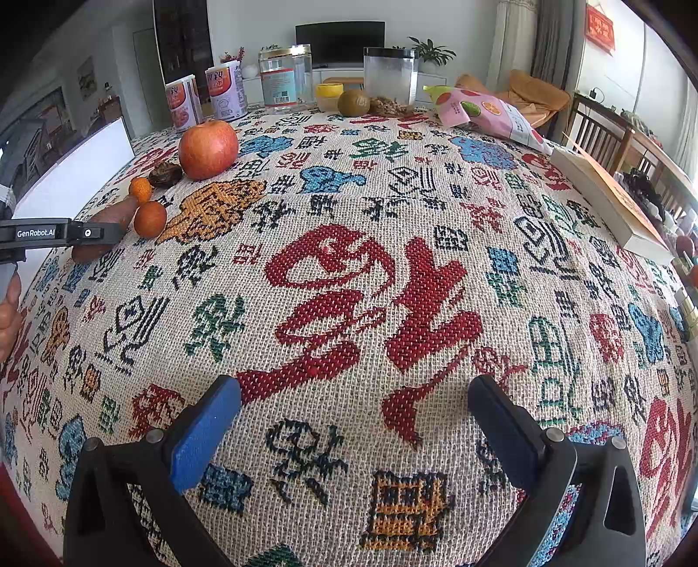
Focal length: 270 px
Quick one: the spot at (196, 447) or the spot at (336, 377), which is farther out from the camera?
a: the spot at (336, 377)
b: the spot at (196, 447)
a
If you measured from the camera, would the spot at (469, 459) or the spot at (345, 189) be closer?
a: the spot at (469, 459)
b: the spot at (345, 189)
a
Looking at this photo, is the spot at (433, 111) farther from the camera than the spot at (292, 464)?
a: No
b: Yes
b
